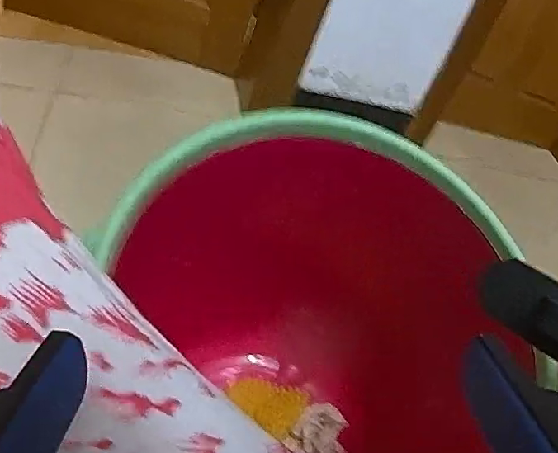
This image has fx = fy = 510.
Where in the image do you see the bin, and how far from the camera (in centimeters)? [327, 129], 30.4 cm
